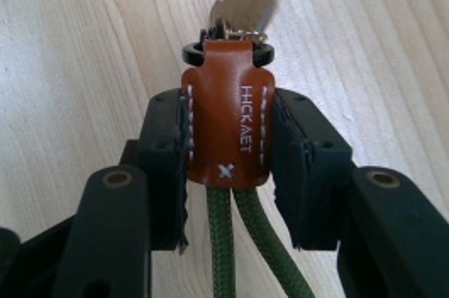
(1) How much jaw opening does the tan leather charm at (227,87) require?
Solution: 1.9 cm.
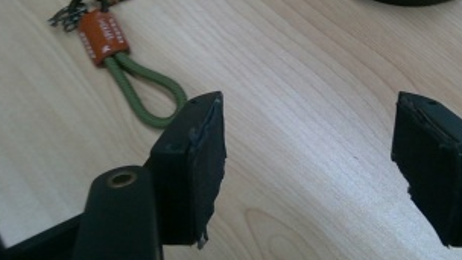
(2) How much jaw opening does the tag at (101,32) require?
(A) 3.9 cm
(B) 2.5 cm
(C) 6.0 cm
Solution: B
